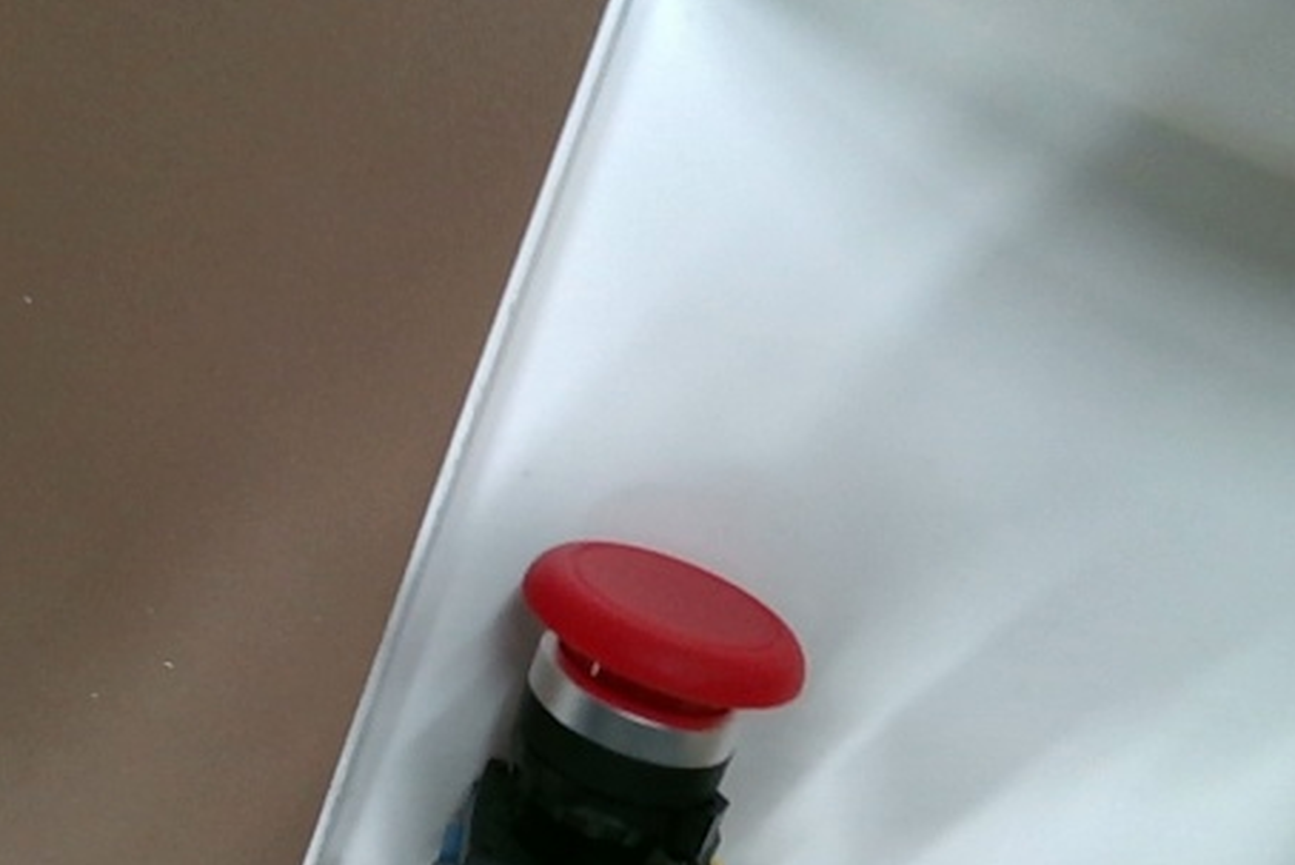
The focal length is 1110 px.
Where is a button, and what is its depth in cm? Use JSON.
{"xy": [666, 629], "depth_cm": 14.0}
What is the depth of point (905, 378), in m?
0.157
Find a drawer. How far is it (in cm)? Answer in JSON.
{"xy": [1068, 415], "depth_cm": 15.8}
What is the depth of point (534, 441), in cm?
15.7
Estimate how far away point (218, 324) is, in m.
0.303
